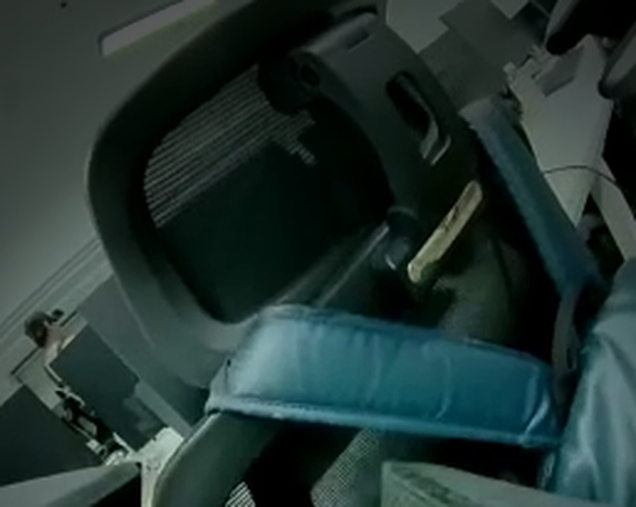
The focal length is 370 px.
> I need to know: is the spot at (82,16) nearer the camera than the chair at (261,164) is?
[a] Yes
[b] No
b
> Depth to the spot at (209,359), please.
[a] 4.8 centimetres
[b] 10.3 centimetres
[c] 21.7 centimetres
c
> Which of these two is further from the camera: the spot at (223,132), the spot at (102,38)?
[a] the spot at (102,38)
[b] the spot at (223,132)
a
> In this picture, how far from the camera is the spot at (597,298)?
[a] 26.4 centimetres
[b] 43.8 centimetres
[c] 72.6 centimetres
a
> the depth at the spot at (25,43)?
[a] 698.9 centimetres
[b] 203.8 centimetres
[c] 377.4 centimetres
b
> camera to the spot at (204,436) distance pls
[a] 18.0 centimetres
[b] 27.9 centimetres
a
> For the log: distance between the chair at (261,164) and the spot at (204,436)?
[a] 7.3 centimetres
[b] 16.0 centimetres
b
